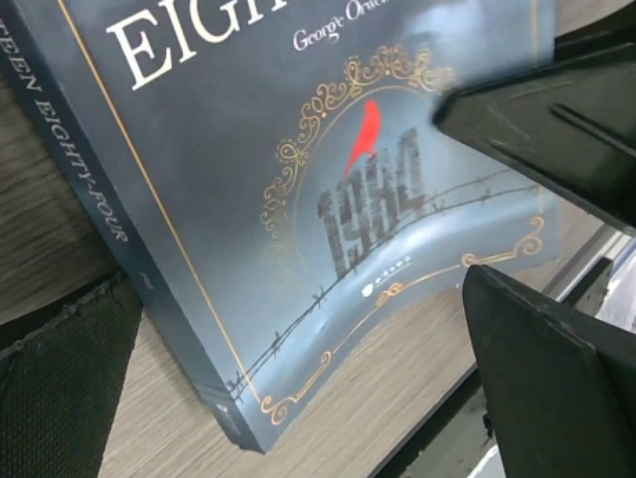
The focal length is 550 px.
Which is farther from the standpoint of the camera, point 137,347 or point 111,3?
point 137,347

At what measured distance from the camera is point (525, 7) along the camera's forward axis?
166 mm

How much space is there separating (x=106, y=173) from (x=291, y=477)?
0.198 meters

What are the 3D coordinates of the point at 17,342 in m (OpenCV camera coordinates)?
(-0.049, 0.017, 0.090)

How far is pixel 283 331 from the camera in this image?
168 millimetres

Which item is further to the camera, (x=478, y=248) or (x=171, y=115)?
(x=478, y=248)

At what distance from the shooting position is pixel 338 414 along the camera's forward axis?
0.884 ft

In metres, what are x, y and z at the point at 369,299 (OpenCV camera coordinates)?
(0.018, 0.021, 0.194)

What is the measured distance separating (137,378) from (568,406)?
124mm

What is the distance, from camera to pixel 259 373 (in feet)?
0.552

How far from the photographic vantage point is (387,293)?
200 millimetres

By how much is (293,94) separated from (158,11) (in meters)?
0.040

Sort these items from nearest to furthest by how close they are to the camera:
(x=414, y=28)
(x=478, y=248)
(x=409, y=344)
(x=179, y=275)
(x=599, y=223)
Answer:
(x=179, y=275), (x=414, y=28), (x=478, y=248), (x=409, y=344), (x=599, y=223)

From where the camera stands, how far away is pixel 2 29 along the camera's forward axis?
0.307 feet

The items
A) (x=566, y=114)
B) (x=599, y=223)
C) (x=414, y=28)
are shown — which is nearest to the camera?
(x=414, y=28)

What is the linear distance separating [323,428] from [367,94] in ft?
0.563

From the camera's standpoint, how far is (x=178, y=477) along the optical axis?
7.94 inches

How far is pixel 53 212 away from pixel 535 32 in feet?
0.503

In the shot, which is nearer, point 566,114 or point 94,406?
point 94,406

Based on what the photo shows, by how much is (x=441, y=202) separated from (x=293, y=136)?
0.076 metres

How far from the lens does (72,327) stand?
0.106 m

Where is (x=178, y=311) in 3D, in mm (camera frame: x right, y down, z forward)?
(-35, 18, 138)

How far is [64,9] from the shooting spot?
0.306 ft
